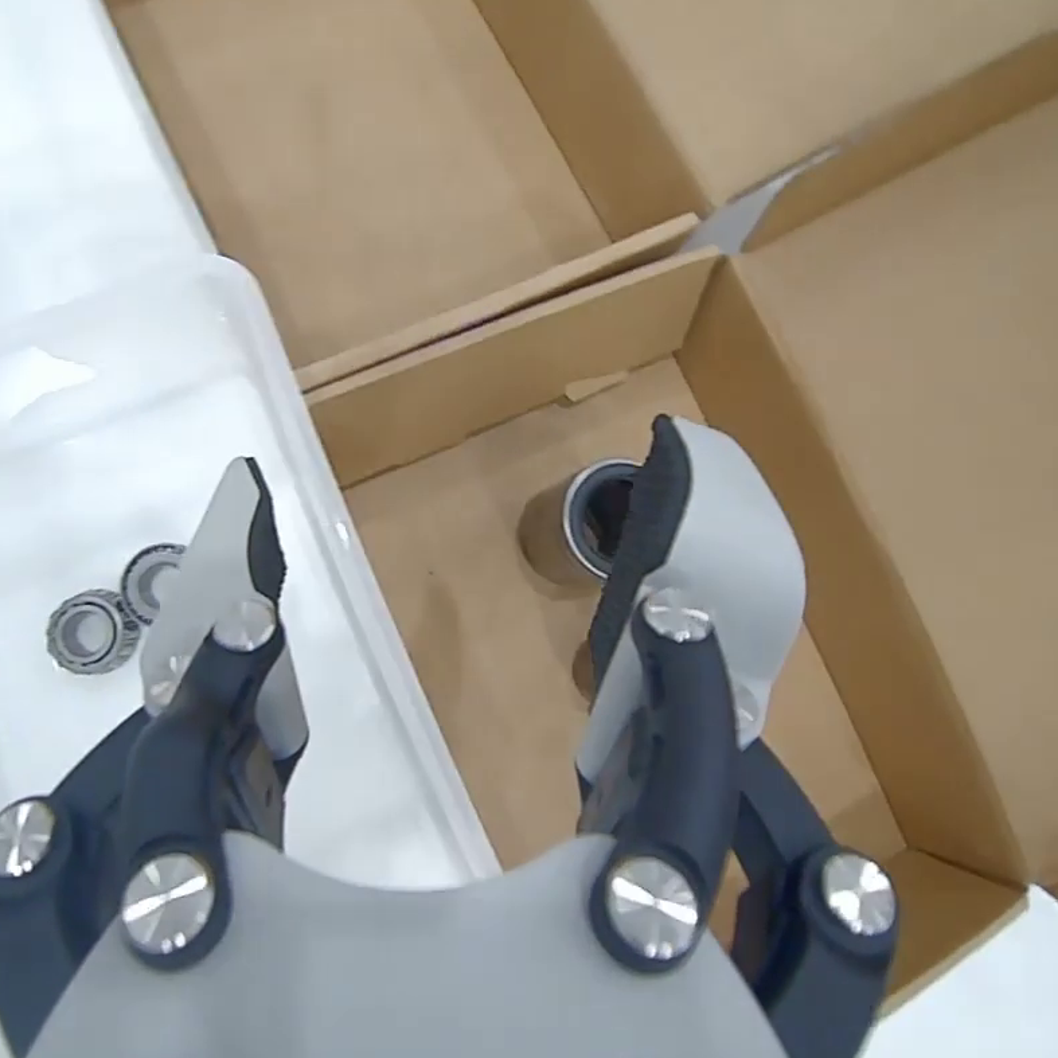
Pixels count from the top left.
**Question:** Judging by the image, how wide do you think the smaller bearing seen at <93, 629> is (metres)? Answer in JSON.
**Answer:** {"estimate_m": 0.037}

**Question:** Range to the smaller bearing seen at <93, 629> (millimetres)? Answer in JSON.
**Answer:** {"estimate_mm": 287}

